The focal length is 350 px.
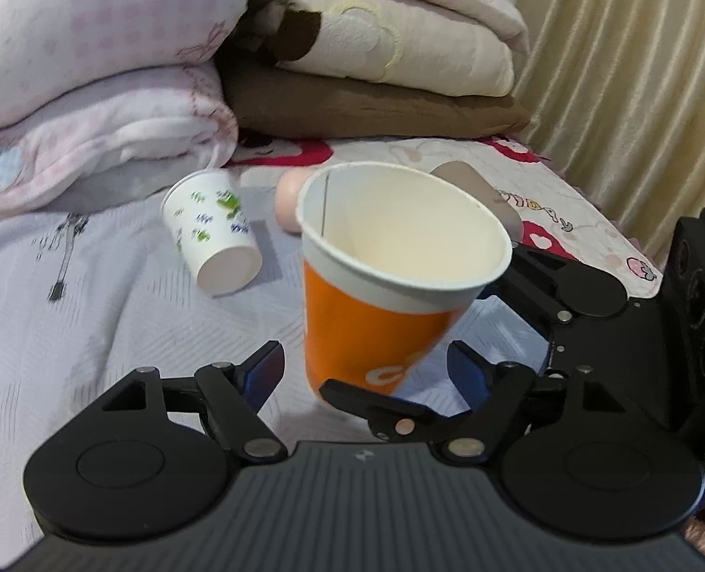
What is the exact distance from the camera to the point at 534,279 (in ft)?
0.578

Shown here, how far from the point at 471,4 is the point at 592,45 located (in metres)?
0.636

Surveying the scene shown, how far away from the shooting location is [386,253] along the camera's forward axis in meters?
0.171

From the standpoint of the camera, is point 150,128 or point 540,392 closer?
point 540,392

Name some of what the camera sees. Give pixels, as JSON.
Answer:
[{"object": "curtain", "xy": [637, 72]}]

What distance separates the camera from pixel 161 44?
0.246 m

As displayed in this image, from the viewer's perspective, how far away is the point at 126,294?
0.771 ft

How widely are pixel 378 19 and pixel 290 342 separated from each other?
1.513 feet

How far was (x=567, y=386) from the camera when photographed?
82 millimetres

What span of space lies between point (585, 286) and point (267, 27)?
505 mm

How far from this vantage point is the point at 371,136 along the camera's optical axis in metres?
0.570

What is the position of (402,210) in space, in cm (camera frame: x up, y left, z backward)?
(3.8, -2.5, -16.8)

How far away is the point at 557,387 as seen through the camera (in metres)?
0.085

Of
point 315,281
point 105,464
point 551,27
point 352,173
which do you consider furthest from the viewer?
point 551,27

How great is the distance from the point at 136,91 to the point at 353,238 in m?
0.294

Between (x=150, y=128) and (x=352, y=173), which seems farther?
(x=150, y=128)

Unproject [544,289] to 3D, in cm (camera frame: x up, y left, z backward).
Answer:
(-0.3, -10.5, -17.0)

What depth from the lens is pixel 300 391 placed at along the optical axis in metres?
0.219
